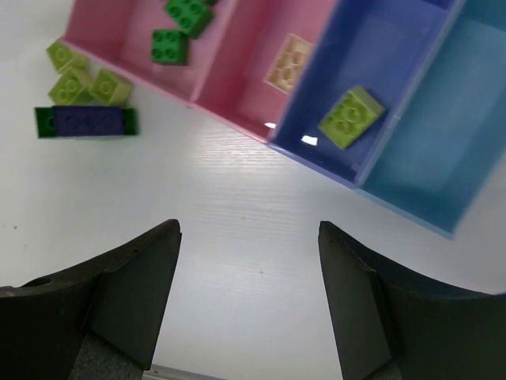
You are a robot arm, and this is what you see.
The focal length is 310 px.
Split the photo with one vertical cut so the dark blue lego at 73,120 and the dark green lego at 169,47 land in different parts: is the dark green lego at 169,47 in the right or left part?
right
Which side of the dark green lego at 169,47, left or right, should a spoon go if it must sit between the dark green lego at 169,47 and the dark blue lego at 73,120 in the picture?
left
